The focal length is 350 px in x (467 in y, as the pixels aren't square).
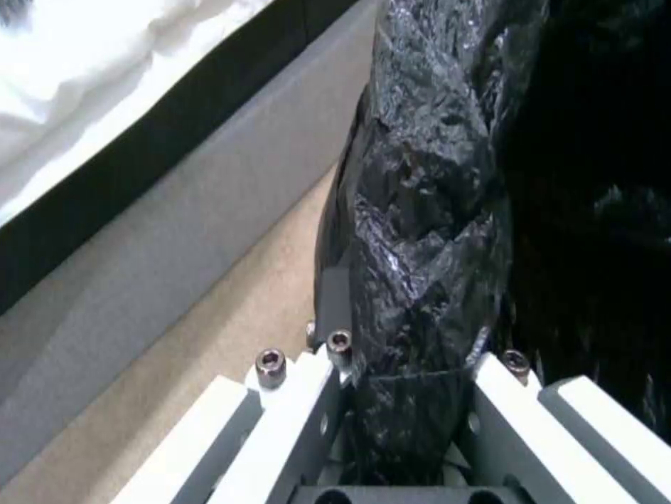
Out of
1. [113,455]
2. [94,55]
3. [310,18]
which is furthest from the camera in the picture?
[310,18]

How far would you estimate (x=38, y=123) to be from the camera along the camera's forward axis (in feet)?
0.956

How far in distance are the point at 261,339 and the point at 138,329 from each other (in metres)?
0.183

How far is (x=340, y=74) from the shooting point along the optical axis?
70.3 centimetres

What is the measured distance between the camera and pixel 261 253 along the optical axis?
626 millimetres

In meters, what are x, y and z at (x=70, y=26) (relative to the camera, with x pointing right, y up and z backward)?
(-0.217, 0.139, -0.286)

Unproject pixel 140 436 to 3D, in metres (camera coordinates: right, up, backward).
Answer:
(-0.261, -0.185, -0.463)

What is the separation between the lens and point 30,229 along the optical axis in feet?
1.155

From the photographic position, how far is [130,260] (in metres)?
0.473

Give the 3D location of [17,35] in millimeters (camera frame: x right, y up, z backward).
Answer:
(-240, 122, -264)

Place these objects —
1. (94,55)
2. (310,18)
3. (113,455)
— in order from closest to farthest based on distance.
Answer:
(94,55)
(113,455)
(310,18)

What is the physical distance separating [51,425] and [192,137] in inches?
13.79

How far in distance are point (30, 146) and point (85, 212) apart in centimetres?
11.1

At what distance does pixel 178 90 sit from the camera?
0.444 meters

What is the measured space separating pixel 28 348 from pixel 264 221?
0.349 m

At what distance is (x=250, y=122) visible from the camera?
0.553 m

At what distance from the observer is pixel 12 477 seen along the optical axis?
1.483 feet

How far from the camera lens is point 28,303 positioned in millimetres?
403

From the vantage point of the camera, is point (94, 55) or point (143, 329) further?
point (143, 329)

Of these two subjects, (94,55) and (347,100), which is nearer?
(94,55)

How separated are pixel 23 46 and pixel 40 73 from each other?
1.6 cm

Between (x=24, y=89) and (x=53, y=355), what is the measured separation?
0.282 meters

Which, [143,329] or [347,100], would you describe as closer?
[143,329]
